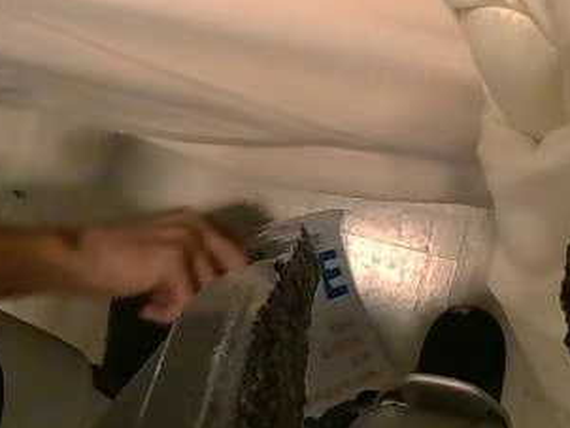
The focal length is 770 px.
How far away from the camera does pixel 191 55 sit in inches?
9.33

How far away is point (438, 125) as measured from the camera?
22.7cm

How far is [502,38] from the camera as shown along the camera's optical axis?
15.8cm

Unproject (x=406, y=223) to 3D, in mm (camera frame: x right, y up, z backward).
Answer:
(105, -9, -657)

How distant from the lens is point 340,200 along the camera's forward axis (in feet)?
2.19

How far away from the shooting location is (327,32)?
213 millimetres

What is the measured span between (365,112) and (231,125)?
2.71 inches

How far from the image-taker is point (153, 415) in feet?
0.23

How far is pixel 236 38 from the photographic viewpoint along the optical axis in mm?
224

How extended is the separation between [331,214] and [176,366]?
59.8 cm

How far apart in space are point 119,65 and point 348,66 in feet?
0.27

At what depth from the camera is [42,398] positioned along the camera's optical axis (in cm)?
42.8

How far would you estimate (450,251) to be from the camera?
647mm

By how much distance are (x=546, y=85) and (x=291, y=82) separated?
94mm

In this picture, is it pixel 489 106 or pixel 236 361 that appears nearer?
pixel 236 361

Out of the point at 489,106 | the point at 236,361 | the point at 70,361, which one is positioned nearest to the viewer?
the point at 236,361

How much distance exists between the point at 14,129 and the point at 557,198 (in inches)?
25.69

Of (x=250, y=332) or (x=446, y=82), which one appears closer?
(x=250, y=332)

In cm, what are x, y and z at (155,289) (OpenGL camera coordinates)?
(-8.9, -5.3, -54.2)

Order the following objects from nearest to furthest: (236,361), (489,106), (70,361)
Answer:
(236,361)
(489,106)
(70,361)

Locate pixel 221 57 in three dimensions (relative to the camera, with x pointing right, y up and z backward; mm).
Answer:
(-19, 47, -233)

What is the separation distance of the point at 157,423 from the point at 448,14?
0.16 metres
